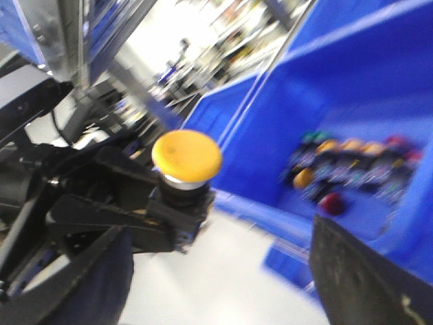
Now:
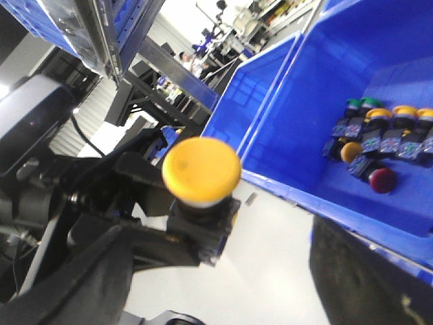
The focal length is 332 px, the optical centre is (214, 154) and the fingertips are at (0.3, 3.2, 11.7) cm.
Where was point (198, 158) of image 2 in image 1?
[185, 146]
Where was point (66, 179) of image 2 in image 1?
[48, 163]
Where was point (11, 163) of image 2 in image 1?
out of view
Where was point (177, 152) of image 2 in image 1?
[166, 139]
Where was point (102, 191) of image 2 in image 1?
[79, 180]
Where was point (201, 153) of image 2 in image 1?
[188, 141]
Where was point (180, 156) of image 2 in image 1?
[169, 143]
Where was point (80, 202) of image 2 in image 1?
[60, 185]
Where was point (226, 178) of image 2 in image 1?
[209, 164]
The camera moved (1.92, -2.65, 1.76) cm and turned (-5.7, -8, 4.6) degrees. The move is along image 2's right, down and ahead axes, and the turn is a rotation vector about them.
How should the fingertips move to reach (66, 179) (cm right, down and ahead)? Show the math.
Same point in image 1: (48, 163)
Lens distortion: small
Corrected for the turn = (48, 163) rotated by (5.7, 8, -4.6) degrees = (102, 141)
Shift in y = 141 - 179 = -38 px
Pixels from centre = 141 - 154 = -13 px
Depth = (focal length × move down - pixels from centre × move ahead) / shift = (332 × (-2.65) - (-13) × 1.76) / (-38) = (-879.8 - (-22.88)) / (-38) = -856.92 / (-38) = 22.6 cm
Right of the camera = (x - centre x) × depth / focal length = (66 - 214) × 22.6 / 332 = -10.1 cm
Down from the camera = (y - centre y) × depth / focal length = (179 - 154) × 22.6 / 332 = 1.7 cm
Offset = (right, down, depth) - fingertips = (-10.1, 1.7, 22.6) - (0.3, 3.2, 11.7) = (-10.4, -1.5, 10.9) cm
Is that point where the fingertips would close? no
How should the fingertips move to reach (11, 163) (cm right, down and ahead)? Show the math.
Same point in image 1: out of view, so can't triangulate
Estimated depth ≈ 21.7 cm
Right of the camera ≈ -13.1 cm
Down from the camera ≈ 0.6 cm
Offset = (right, down, depth) - fingertips = (-13.1, 0.6, 21.7) - (0.3, 3.2, 11.7) = (-13.4, -2.6, 10.0) cm
Is that point where the fingertips would close? no
